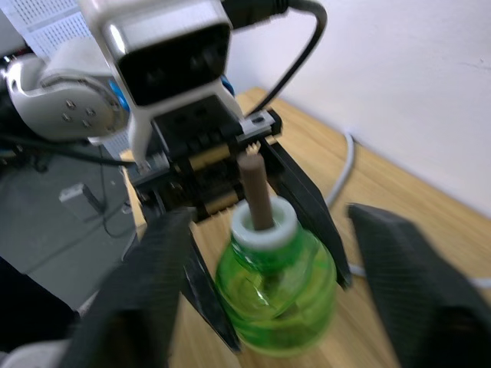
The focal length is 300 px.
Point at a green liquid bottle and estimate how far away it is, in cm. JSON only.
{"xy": [275, 280], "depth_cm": 10.8}
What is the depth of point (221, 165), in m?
0.151
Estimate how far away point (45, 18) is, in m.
1.097
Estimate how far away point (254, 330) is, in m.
0.110
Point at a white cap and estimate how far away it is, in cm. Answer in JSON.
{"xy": [270, 239], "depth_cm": 10.1}
